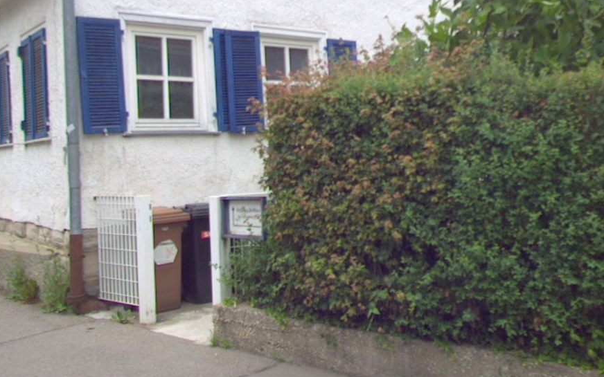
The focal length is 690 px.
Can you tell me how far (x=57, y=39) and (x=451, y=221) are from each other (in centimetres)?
442

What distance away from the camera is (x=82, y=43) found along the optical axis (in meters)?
6.35

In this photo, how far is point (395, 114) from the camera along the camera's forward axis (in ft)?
12.5

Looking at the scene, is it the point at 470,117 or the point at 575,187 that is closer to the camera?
the point at 575,187

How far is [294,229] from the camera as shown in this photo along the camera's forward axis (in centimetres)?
449

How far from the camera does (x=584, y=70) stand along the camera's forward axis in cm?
318

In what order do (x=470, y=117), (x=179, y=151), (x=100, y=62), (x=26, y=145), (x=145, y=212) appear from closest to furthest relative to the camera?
(x=470, y=117) → (x=145, y=212) → (x=100, y=62) → (x=179, y=151) → (x=26, y=145)

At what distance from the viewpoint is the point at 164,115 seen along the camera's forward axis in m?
6.99

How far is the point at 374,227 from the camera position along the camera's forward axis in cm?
396

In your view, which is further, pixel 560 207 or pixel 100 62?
pixel 100 62

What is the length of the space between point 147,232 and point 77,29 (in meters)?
1.94

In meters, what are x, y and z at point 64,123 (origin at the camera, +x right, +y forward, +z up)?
(-2.15, 6.38, 0.58)

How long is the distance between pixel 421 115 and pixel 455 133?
0.80 feet

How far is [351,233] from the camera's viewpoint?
412 centimetres

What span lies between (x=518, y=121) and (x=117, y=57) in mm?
4371

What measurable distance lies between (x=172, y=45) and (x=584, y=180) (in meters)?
4.92

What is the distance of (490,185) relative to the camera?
11.2ft

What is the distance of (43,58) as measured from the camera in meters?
6.91

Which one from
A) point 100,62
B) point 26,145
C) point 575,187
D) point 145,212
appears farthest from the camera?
point 26,145

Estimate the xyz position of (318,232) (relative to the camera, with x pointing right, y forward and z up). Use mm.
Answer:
(104, 4246, -262)

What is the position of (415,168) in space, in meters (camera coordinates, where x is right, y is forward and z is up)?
(0.63, 3.79, 0.11)

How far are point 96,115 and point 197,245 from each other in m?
1.48
